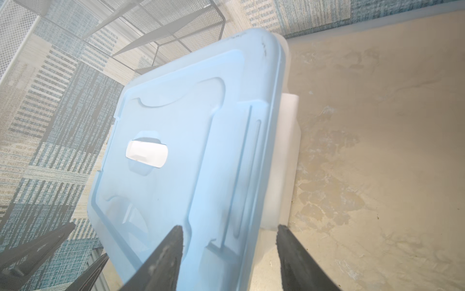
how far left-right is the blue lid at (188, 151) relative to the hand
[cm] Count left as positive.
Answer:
+3.8
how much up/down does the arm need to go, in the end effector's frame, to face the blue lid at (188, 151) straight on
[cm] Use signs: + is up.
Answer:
+1.0
